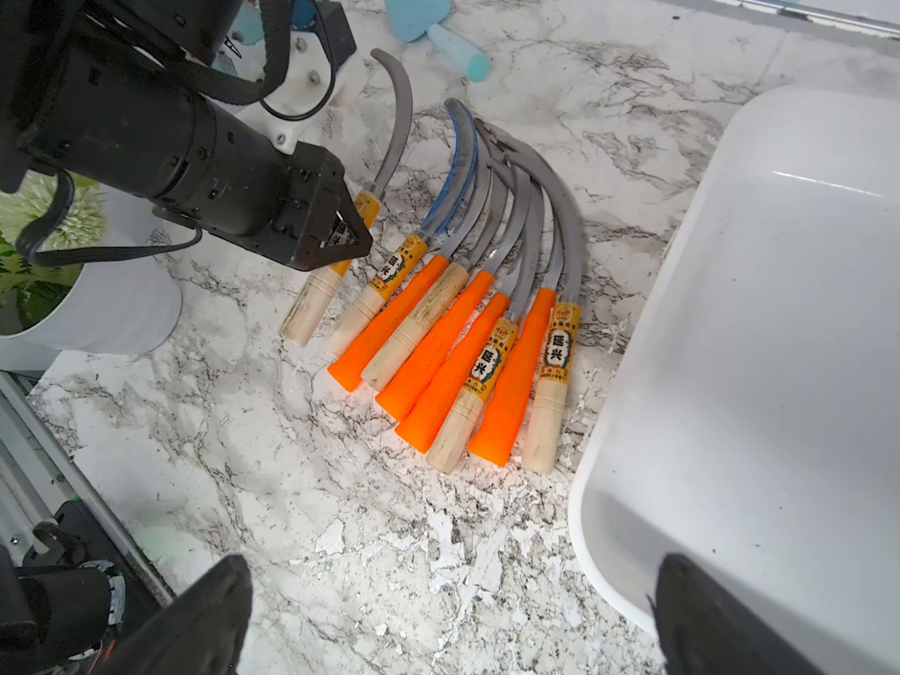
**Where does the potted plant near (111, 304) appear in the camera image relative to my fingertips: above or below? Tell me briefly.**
The potted plant near (111, 304) appears above the fingertips in the camera image.

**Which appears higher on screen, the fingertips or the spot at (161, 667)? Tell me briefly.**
The fingertips are higher in the picture.

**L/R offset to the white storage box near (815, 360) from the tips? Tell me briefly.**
Close to 10.5 in to the right.

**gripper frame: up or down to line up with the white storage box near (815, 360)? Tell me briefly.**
It's down in the gripper's frame.

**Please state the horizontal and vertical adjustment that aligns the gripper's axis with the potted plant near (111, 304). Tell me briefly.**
Move 11.8 in to the left and 2.1 in down.

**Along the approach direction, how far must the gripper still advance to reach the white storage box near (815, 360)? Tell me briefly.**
About 8.0 in.

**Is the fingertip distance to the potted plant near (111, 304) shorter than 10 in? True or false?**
False.

